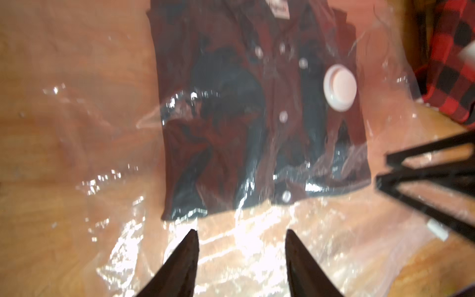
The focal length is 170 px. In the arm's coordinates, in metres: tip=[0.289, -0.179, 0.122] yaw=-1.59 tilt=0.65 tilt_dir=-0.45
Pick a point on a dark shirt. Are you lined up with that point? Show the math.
Dark shirt: at (258, 140)
Going straight down, the gripper lands at: (214, 203)
Error right in the picture ~ 0.041 m
Error up in the picture ~ 0.063 m
Picture right, in the arm's axes = (cos(yaw), sin(yaw)) = (cos(-1.59), sin(-1.59)) = (-0.019, -1.000)
Picture up, in the arm's axes = (-sin(yaw), cos(yaw)) = (1.000, -0.019)
Move = error right * picture right + error up * picture up = 0.041 * (-0.019, -1.000) + 0.063 * (1.000, -0.019) = (0.062, -0.042) m
New position = tip + move = (0.289, -0.179) + (0.062, -0.042) = (0.351, -0.221) m
Length of the move = sqrt(0.062**2 + (-0.042)**2) = 0.075 m
Lined up (within 0.02 m)? 0.075 >= 0.02, so no
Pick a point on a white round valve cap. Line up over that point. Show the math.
White round valve cap: at (340, 87)
Going straight down, the gripper lands at: (214, 203)
Error right in the picture ~ 0.139 m
Error up in the picture ~ 0.123 m
Picture right, in the arm's axes = (cos(yaw), sin(yaw)) = (cos(-1.59), sin(-1.59)) = (-0.019, -1.000)
Picture up, in the arm's axes = (-sin(yaw), cos(yaw)) = (1.000, -0.019)
Move = error right * picture right + error up * picture up = 0.139 * (-0.019, -1.000) + 0.123 * (1.000, -0.019) = (0.120, -0.141) m
New position = tip + move = (0.289, -0.179) + (0.120, -0.141) = (0.409, -0.320) m
Length of the move = sqrt(0.120**2 + (-0.141)**2) = 0.185 m
Lined up before moving (within 0.02 m)? 0.185 >= 0.02, so no
